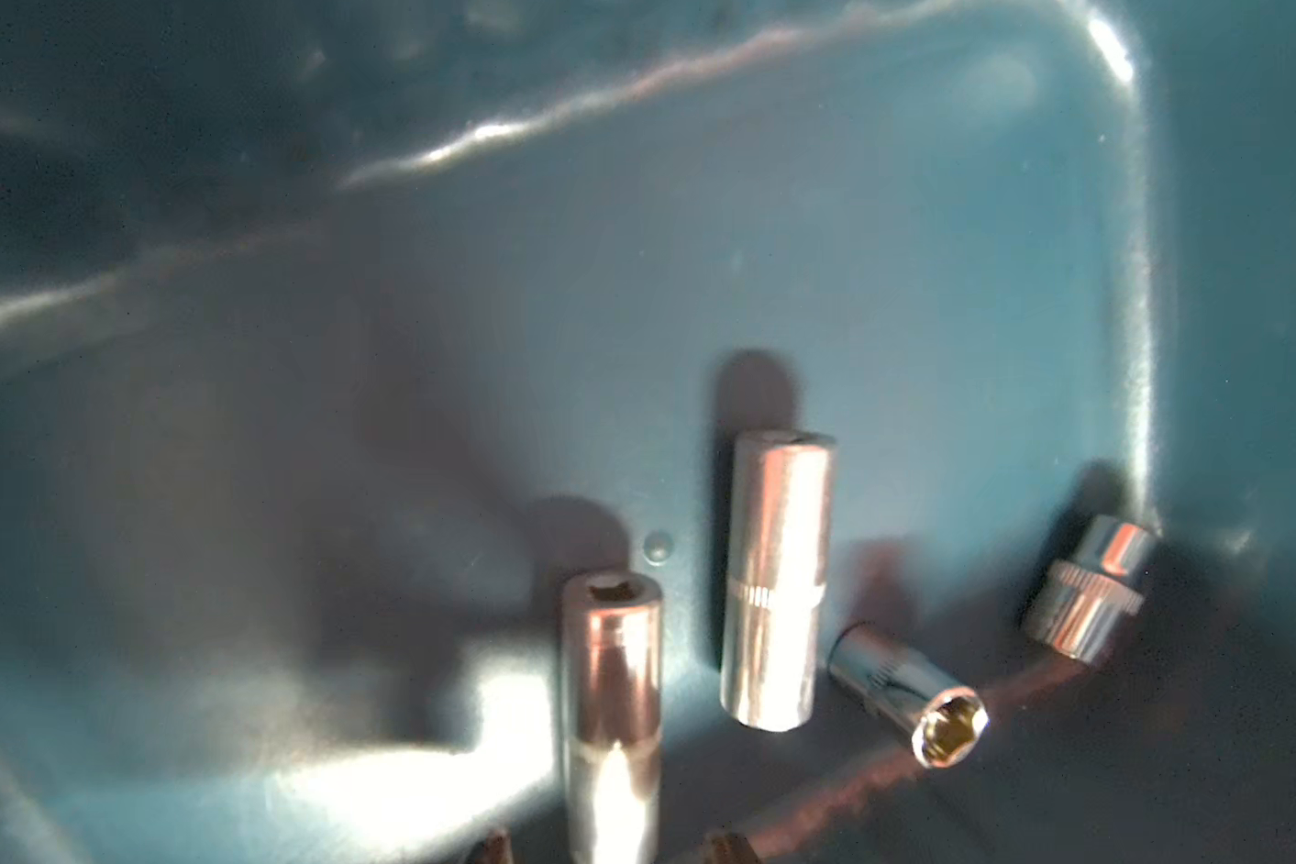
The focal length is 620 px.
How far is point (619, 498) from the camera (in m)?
0.108
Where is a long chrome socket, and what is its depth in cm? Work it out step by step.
Location: (612, 733)
Edges: (560, 725), (660, 727)
Size in pixels = √((660 - 560)² + (727 - 725)²) = 100 px
Physical size ≈ 1.7 cm
Depth = focal length · physical size / size in pixels = 620 · 1.7 / 100 = 10.5 cm
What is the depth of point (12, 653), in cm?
8.8
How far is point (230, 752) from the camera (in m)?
0.100
